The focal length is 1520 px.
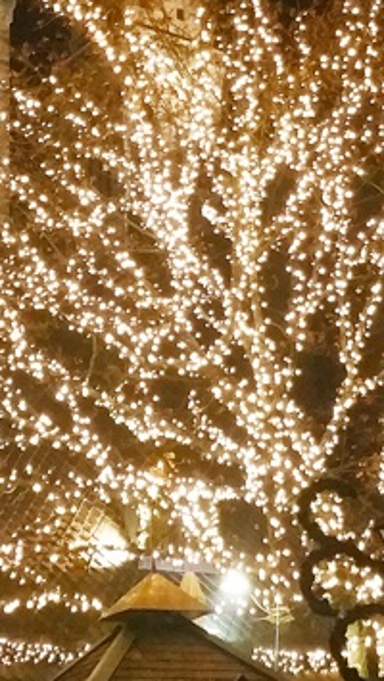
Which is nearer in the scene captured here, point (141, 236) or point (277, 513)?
point (277, 513)

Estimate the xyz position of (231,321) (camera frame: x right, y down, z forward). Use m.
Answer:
(0.45, -0.22, 17.35)

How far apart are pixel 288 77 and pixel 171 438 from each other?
435cm

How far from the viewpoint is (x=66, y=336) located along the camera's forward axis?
2982 cm

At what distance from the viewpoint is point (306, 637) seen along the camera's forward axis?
22.9 meters

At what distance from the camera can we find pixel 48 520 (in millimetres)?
22316

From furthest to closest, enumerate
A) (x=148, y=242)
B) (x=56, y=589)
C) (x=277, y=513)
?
(x=148, y=242), (x=56, y=589), (x=277, y=513)

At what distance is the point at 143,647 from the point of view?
11.0 m

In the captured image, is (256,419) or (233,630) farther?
(233,630)

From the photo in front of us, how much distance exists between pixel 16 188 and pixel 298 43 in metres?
3.68

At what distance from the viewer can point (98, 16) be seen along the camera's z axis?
17913 mm

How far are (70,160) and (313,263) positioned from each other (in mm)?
3666

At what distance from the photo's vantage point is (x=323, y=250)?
56.7 ft

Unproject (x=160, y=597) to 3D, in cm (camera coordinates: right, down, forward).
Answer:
(-24, 192, 1145)

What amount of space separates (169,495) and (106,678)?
7.10m

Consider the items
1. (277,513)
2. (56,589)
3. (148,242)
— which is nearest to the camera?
(277,513)

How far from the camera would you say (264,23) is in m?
17.3

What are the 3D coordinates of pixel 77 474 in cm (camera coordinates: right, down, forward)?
(-172, 202, 2288)

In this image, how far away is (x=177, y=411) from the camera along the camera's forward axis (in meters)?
23.0

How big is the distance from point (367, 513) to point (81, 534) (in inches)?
161

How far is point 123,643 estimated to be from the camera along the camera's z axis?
11.0 meters

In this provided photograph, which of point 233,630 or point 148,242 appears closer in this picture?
point 233,630

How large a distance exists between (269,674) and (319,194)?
9.31 meters
